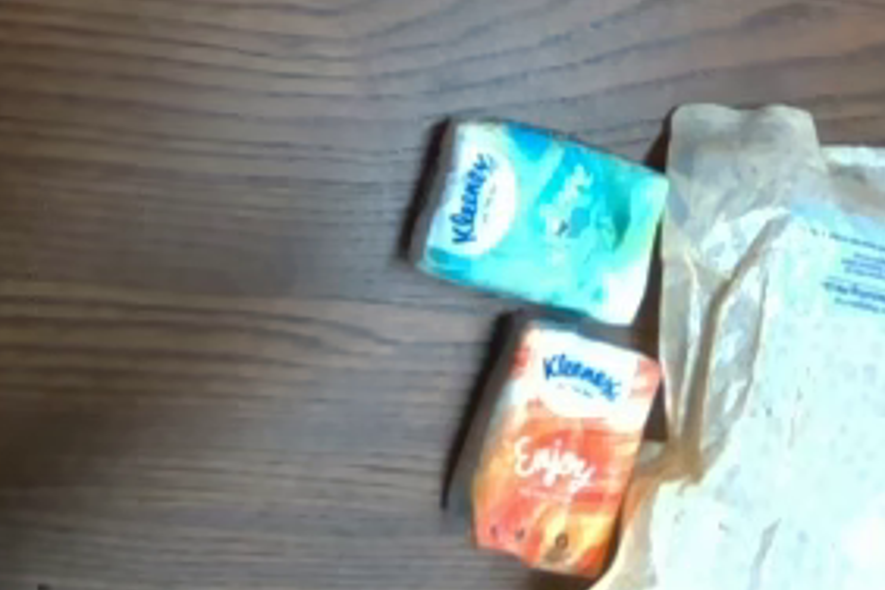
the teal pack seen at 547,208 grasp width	0.074 meters
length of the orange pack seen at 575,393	0.075 meters
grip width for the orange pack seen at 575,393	0.052 meters
